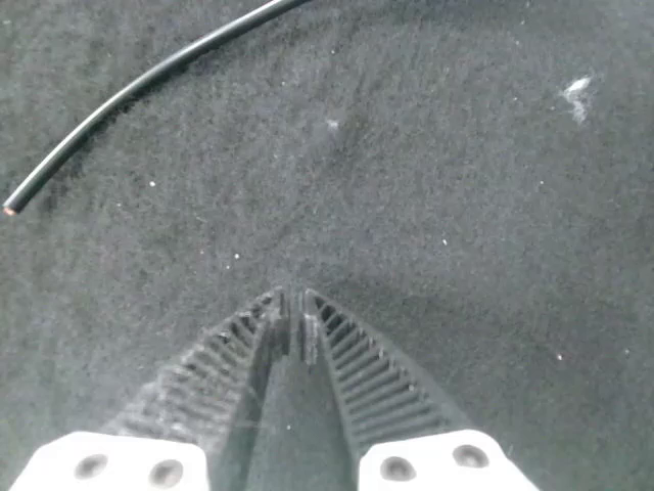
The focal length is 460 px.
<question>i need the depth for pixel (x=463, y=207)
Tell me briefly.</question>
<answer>148 mm.</answer>
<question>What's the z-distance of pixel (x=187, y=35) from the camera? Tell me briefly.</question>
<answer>Roughly 151 mm from the viewpoint.</answer>
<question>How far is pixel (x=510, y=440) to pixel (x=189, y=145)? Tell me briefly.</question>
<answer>They're about 139 mm apart.</answer>
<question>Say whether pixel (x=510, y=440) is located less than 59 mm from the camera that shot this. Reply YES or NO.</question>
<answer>NO.</answer>
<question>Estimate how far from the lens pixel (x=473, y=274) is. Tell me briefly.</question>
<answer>The depth is 146 mm.</answer>
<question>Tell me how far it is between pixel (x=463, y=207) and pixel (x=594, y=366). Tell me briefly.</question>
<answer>Approximately 64 mm.</answer>
